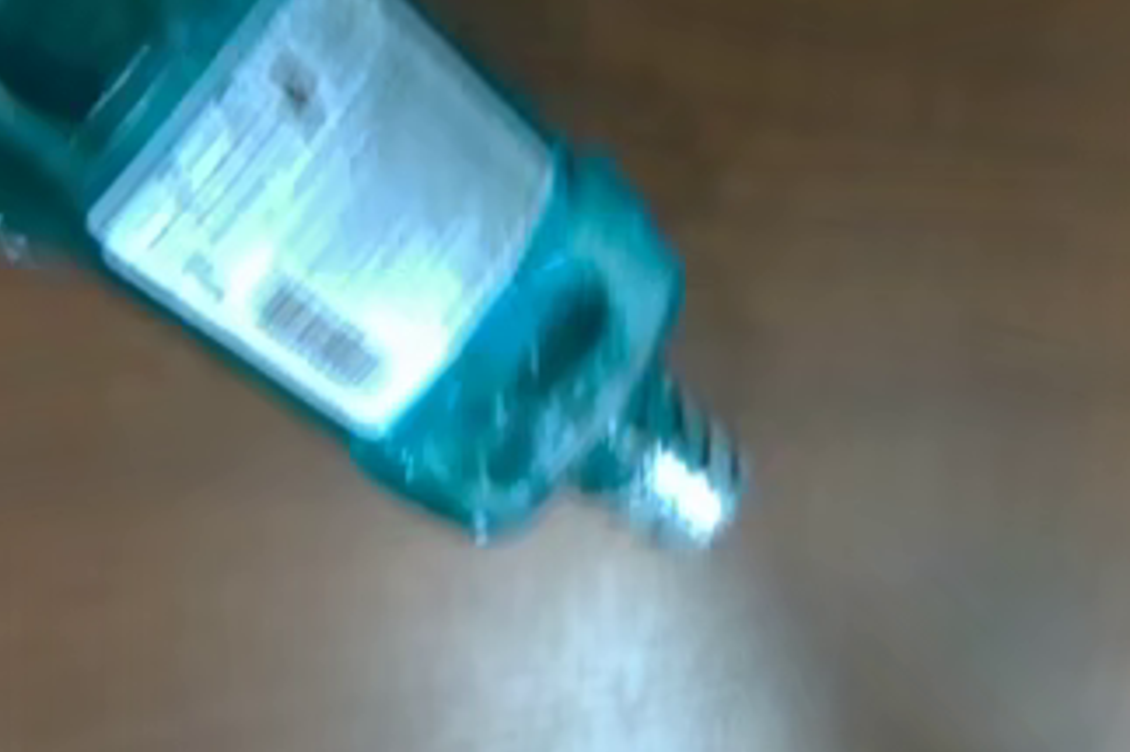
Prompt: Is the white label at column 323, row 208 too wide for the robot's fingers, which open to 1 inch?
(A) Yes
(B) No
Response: A

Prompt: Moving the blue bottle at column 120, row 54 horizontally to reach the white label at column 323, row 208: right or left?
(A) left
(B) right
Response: B

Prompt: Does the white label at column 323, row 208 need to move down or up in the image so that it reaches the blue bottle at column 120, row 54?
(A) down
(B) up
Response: B

